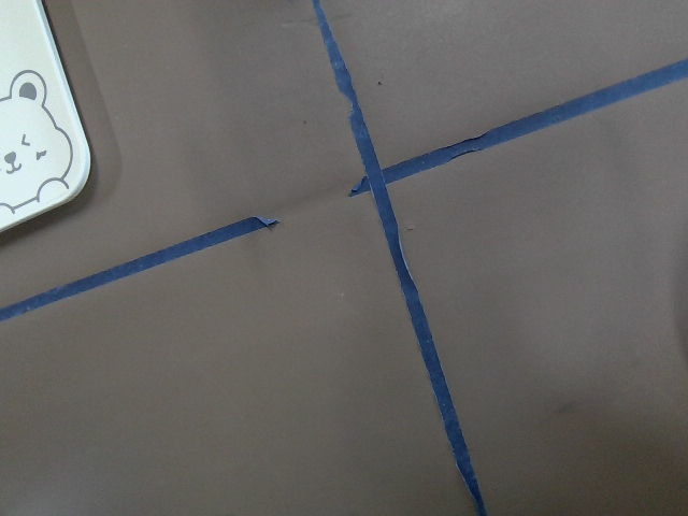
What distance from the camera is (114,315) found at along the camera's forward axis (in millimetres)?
375

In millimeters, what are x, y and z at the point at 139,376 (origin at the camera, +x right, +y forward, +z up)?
(-155, 373, -91)

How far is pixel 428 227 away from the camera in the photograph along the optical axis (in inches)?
12.46

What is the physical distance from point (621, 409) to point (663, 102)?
0.590 feet

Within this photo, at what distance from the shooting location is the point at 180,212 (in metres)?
0.36

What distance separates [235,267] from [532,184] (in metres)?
0.20

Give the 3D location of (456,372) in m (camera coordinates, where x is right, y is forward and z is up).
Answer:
(0.071, 0.318, -0.074)

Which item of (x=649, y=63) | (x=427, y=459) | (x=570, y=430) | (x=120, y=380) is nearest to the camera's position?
(x=649, y=63)

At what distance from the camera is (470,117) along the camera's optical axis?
0.31 metres

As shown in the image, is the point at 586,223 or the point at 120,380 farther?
the point at 120,380

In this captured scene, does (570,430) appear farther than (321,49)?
No

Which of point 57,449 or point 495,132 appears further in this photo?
point 57,449

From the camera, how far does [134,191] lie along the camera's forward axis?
1.197ft

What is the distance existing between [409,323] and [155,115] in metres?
0.23

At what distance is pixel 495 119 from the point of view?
0.995 feet

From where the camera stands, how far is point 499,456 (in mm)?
314

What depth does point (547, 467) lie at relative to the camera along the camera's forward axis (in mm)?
308

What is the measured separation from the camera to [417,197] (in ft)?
1.04

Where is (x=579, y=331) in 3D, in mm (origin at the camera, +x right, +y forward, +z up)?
(141, 299, -45)

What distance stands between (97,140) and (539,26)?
31.3 centimetres

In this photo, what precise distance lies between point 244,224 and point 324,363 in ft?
0.36

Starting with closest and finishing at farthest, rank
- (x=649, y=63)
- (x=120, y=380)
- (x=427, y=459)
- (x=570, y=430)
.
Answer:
(x=649, y=63) < (x=570, y=430) < (x=427, y=459) < (x=120, y=380)

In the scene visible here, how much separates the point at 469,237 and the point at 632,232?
0.09m
